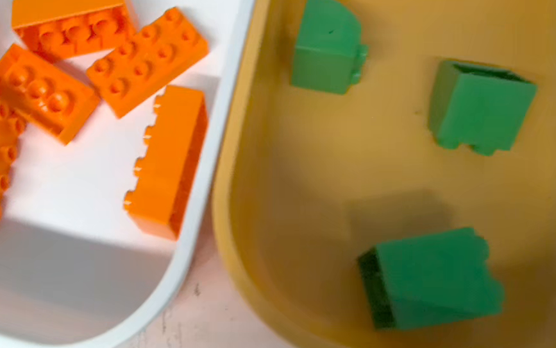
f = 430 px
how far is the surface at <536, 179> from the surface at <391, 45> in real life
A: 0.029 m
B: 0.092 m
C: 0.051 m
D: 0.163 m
B

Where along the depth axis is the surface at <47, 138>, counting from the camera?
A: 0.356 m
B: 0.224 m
B

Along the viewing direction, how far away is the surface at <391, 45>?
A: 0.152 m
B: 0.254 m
B

